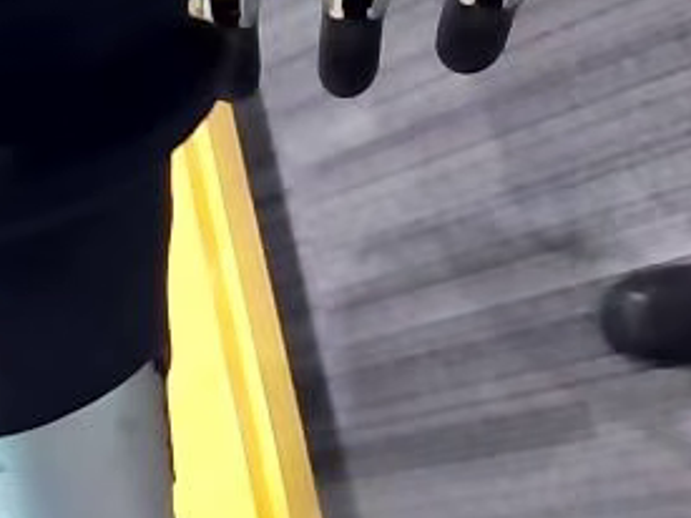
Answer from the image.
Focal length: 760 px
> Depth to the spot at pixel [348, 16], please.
about 0.183 m
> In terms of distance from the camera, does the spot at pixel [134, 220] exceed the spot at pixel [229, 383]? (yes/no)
no
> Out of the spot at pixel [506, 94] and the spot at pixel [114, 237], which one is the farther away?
the spot at pixel [506, 94]
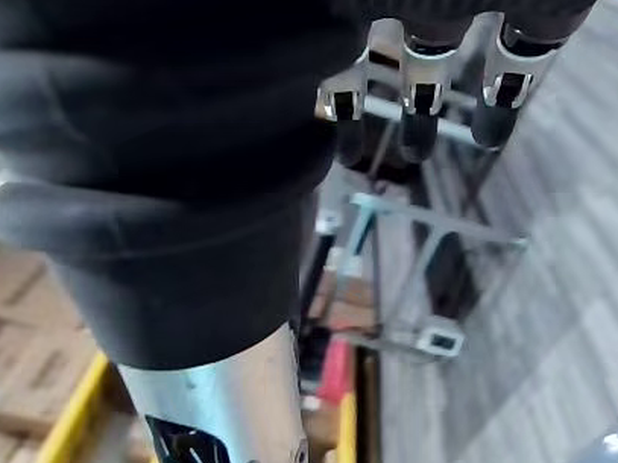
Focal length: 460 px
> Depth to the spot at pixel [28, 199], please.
about 0.058 m
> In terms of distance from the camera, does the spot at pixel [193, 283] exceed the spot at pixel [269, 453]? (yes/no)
no
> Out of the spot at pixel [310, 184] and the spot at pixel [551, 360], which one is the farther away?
the spot at pixel [551, 360]
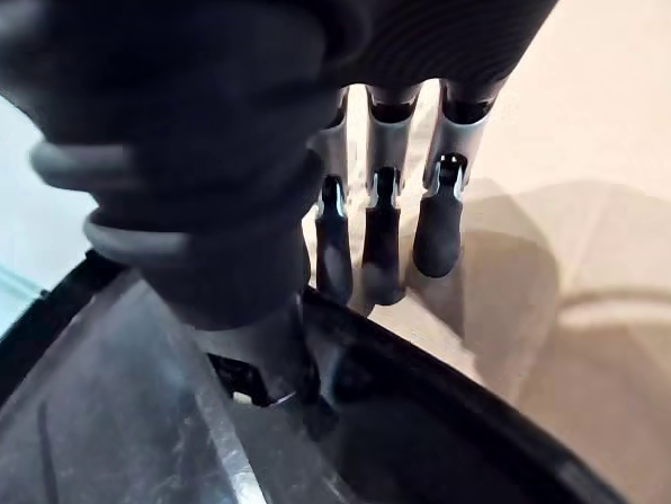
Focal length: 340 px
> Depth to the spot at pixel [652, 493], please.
about 0.111 m
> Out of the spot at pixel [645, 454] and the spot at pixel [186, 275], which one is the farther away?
the spot at pixel [645, 454]
